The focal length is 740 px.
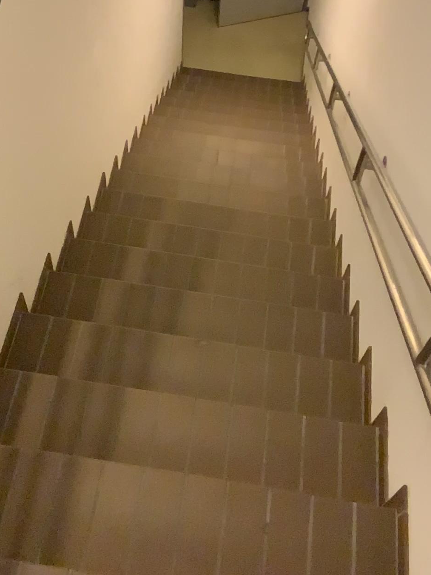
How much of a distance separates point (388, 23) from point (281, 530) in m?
1.96

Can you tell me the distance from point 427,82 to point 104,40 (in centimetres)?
165

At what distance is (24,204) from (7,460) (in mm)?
852

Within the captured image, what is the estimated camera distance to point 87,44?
113 inches

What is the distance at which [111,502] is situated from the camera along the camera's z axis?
1.83 m

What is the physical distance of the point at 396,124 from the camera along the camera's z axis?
2482 mm

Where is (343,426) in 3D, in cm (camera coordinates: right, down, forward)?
(38, 41, 224)

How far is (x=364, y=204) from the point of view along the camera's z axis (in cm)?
285

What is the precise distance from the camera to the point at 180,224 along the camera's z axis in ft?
11.4

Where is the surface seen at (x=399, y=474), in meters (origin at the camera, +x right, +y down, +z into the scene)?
(0.46, 0.46, 1.88)

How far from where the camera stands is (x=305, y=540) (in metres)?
1.82

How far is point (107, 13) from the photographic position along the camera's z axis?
318cm

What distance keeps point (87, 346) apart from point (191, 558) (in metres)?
0.88

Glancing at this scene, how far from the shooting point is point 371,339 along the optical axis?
8.05 feet

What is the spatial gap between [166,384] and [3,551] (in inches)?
29.7

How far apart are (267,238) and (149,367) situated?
1.26m

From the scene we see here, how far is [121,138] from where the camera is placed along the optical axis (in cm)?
409

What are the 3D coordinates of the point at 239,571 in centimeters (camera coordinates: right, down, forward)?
(6, 66, 176)
